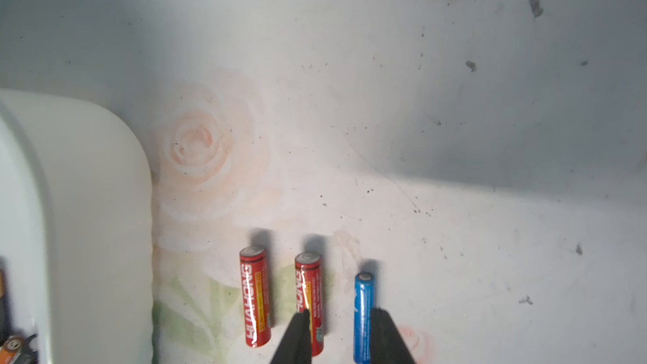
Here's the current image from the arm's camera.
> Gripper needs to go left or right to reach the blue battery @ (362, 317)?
I'd say right.
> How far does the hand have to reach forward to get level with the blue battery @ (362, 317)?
3.5 cm forward.
